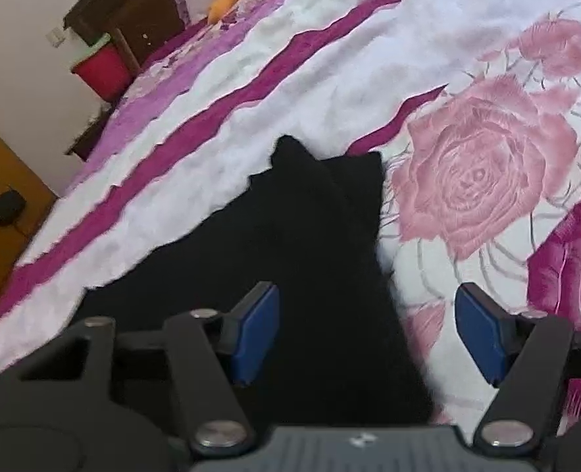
Q: I need the depth offset of the spot at <344, 159> relative to the spot at <195, 331>, please.
A: 23.1 cm
Q: Checking: how far is the spot at <349, 264> from my camera right now?
A: 25.6 cm
Q: Give the depth of the spot at <331, 72> relative to the camera.
A: 42.8 cm
Q: How far off is the spot at <460, 365> from whoever took this picture?
A: 18.1 cm
Q: Please compute the straight-line distance between the spot at <549, 232> and the spot at <195, 331>.
A: 15.9 cm
